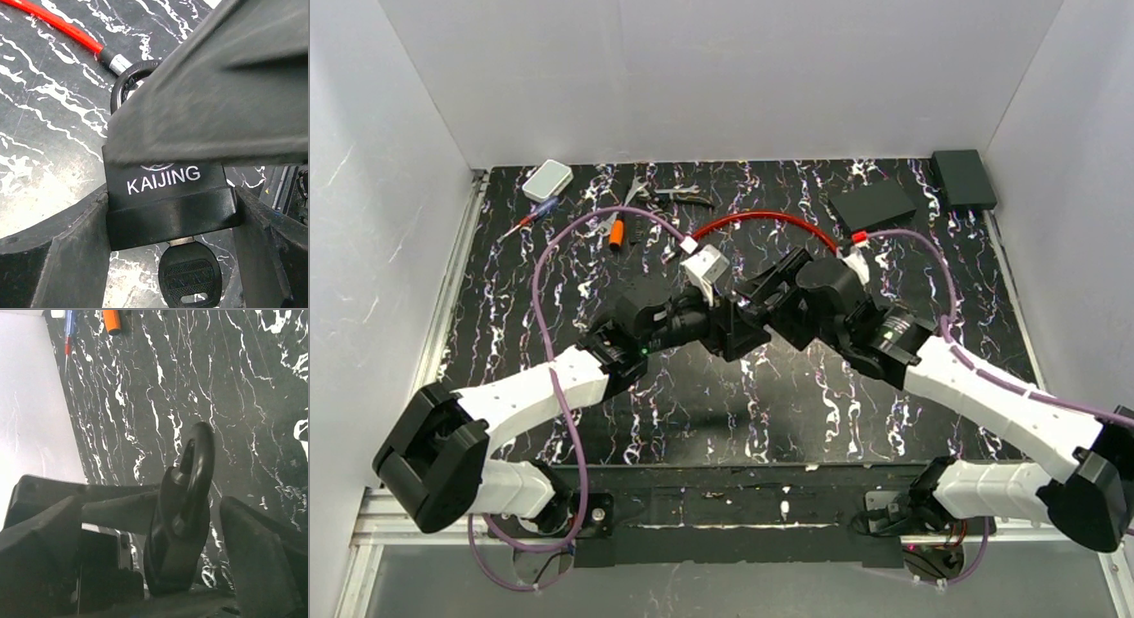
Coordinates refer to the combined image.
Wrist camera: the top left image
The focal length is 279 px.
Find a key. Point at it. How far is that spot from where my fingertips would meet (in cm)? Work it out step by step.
Where the fingertips would meet: pixel (173, 189), depth ≈ 14.9 cm
Key: pixel (188, 276), depth ≈ 11.2 cm
Ahead = object depth − fingertip depth = 11.2 − 14.9 = -3.7 cm
Right of the fingertips ≈ 0.7 cm
Down from the fingertips ≈ 3.1 cm
Distance = √(ahead² + right² + down²) = √((-3.7)² + 0.7² + 3.1²) = 4.9 cm
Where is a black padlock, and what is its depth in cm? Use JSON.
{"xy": [165, 192], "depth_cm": 11.3}
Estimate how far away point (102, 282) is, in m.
0.12
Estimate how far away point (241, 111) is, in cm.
8.3
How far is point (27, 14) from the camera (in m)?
0.36
